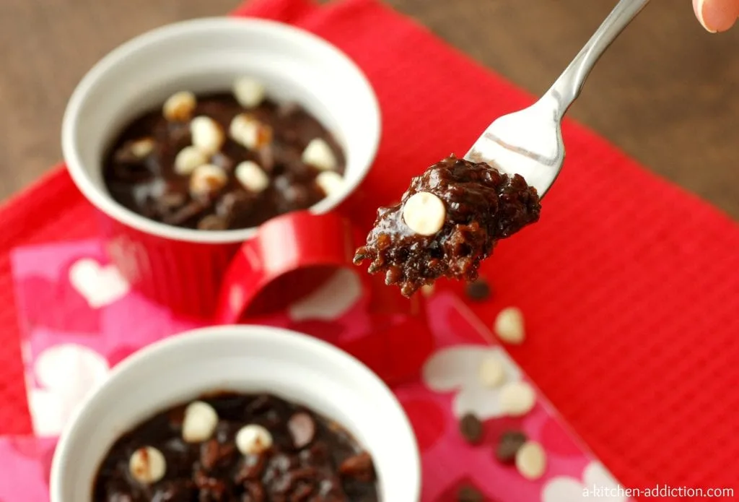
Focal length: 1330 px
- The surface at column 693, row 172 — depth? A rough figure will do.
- The camera is 18 in from the surface at column 693, row 172.
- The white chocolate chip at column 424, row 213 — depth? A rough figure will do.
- The camera is 12 in from the white chocolate chip at column 424, row 213.
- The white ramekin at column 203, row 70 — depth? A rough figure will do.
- The camera is 16 in from the white ramekin at column 203, row 70.
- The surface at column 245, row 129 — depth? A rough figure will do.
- The camera is 16 in from the surface at column 245, row 129.
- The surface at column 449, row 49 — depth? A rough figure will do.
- The camera is 19 in from the surface at column 449, row 49.
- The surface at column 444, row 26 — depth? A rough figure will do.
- The camera is 19 in from the surface at column 444, row 26.
